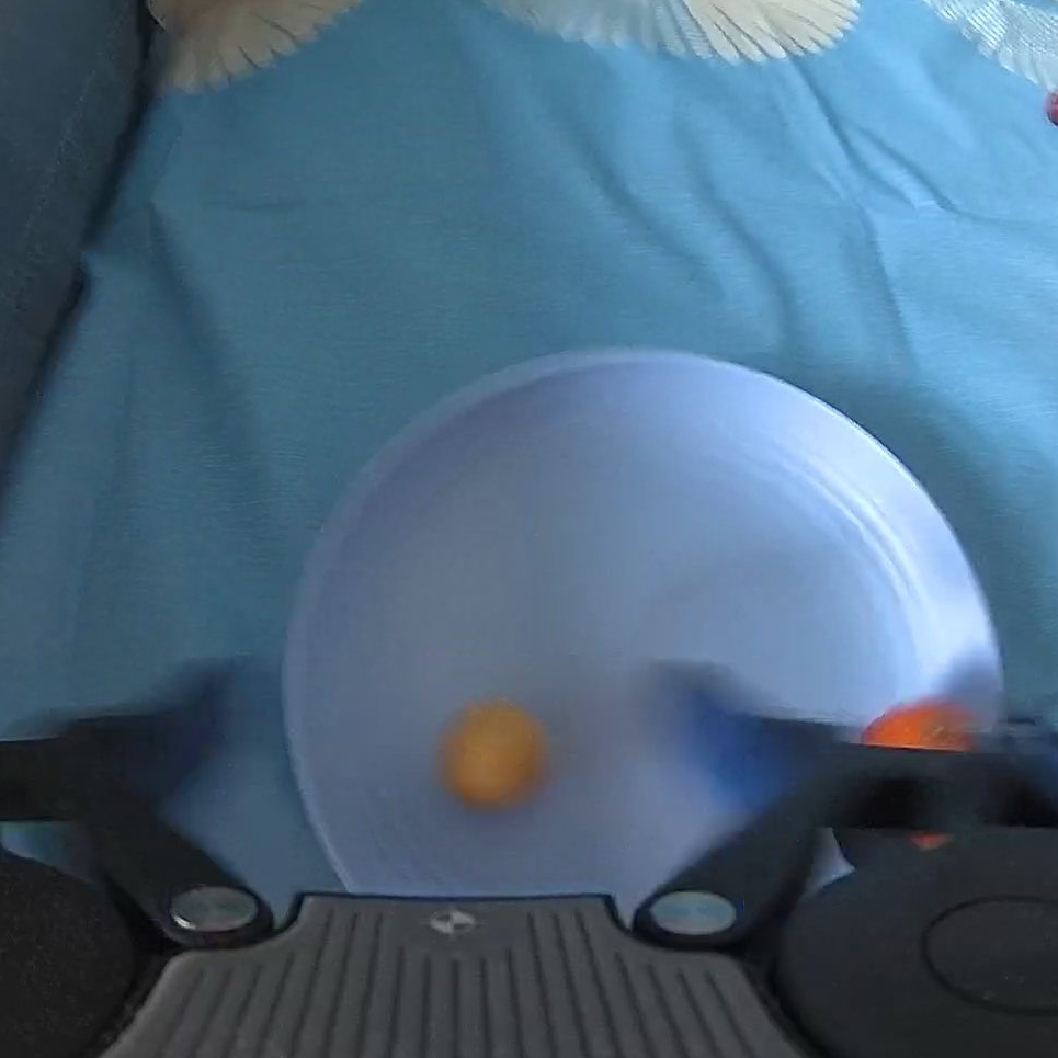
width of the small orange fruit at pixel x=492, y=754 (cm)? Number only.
2.8
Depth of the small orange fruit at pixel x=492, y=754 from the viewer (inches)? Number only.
7.9
